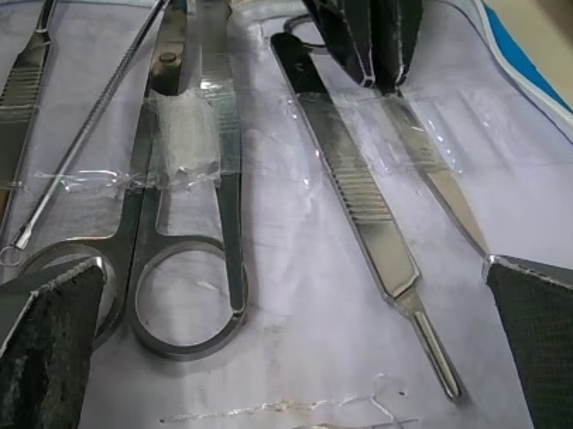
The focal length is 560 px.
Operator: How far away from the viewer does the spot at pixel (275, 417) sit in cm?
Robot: approx. 8.7cm
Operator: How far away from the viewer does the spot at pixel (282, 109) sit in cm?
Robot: approx. 14.1cm
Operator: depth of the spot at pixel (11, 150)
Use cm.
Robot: approx. 12.4cm
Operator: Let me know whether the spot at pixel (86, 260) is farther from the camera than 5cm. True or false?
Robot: true
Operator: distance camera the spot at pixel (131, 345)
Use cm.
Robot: approx. 9.4cm
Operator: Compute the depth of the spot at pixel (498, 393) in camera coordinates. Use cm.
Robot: approx. 9.3cm
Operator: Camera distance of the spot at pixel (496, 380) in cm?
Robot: approx. 9.4cm
